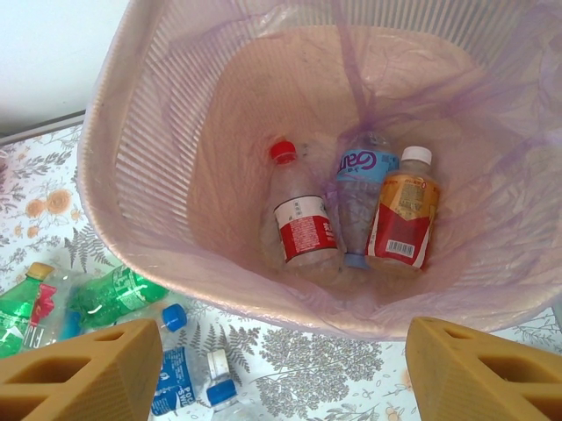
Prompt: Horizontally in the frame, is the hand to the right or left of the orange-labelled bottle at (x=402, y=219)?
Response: Left.

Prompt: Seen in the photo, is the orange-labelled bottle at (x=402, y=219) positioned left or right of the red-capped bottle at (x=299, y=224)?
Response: Right.

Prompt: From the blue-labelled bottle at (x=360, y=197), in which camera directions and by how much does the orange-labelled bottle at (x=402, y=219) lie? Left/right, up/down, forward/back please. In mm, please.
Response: 23 mm to the right, 23 mm down, 74 mm back.

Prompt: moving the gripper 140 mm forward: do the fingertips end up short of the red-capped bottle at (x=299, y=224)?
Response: Yes.

